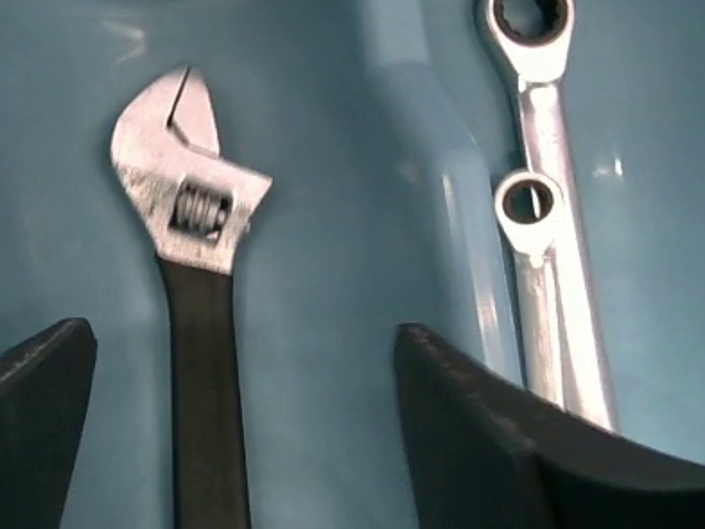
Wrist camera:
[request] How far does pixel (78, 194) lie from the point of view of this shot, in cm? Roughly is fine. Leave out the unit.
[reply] 19
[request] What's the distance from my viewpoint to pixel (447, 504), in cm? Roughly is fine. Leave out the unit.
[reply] 11
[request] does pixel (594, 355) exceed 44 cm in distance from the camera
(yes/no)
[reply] no
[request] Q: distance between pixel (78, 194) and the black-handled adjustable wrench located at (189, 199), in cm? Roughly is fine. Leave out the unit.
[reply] 3
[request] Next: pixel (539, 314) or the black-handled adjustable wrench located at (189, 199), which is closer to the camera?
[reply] black-handled adjustable wrench located at (189, 199)
